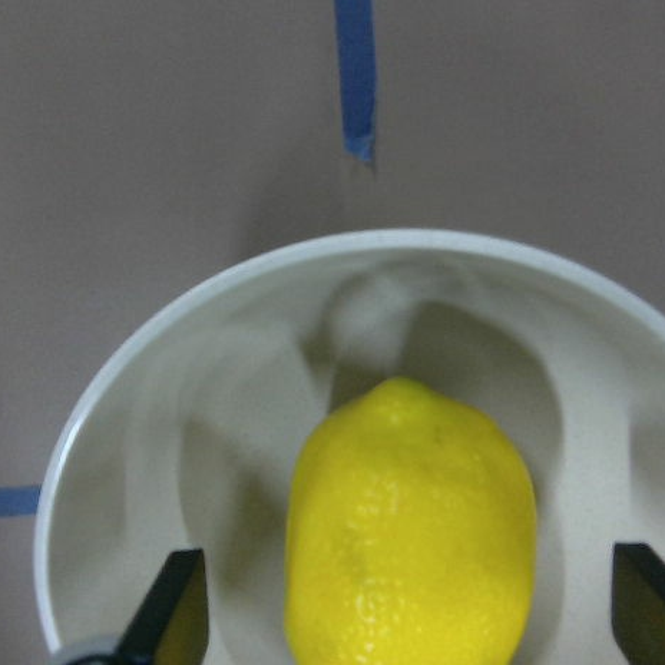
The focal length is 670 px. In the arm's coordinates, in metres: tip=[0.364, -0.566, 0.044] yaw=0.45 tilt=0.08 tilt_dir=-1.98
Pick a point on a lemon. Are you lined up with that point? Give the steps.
Lemon: at (412, 536)
Spot straight below the gripper: (404, 561)
Gap right in the picture: about 0.002 m
Gap up in the picture: about 0.013 m
Picture right, in the arm's axes = (cos(yaw), sin(yaw)) = (cos(0.45), sin(0.45)) = (0.900, 0.435)
Picture up, in the arm's axes = (-sin(yaw), cos(yaw)) = (-0.435, 0.900)
Move = gap right * picture right + gap up * picture up = 0.002 * (0.900, 0.435) + 0.013 * (-0.435, 0.900) = (-0.004, 0.013) m
New position = tip + move = (0.364, -0.566) + (-0.004, 0.013) = (0.360, -0.553) m
Distance to move = sqrt((-0.004)^2 + 0.013^2) = 0.014 m
Lined up (within 0.02 m)? 0.014 < 0.02, so yes
